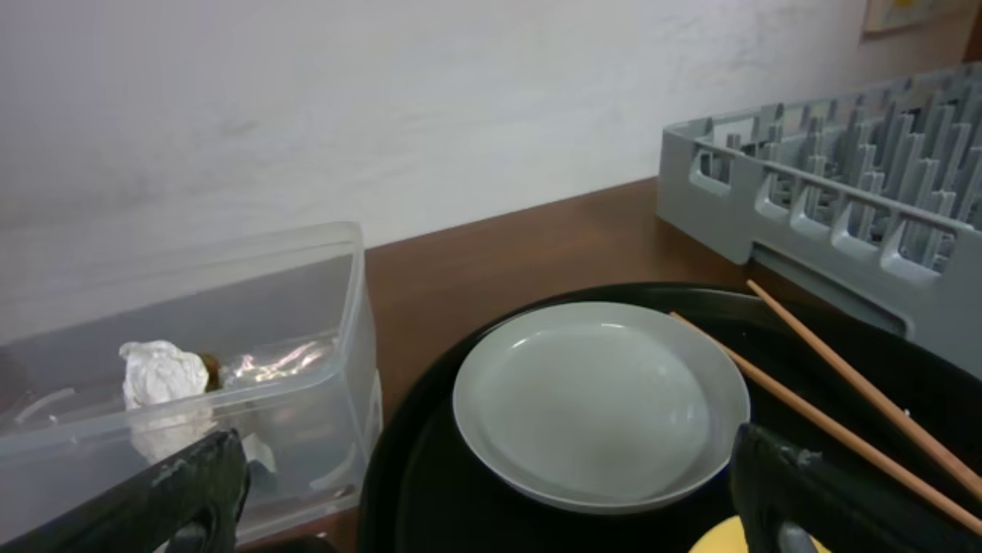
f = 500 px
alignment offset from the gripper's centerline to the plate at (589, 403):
Right by 7 centimetres; down by 16 centimetres.
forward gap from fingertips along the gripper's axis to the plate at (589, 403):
20 centimetres.
